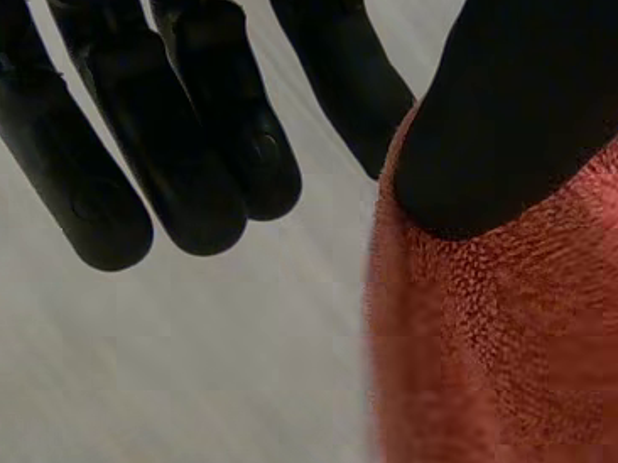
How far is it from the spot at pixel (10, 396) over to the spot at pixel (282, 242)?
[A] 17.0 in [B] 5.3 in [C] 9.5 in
C

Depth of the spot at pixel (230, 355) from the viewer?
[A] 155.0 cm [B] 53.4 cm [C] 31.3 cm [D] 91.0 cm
B

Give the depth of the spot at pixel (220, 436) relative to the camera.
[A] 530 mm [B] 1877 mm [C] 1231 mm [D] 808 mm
A

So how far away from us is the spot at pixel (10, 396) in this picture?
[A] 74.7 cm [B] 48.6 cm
B

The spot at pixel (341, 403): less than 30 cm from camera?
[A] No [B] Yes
A

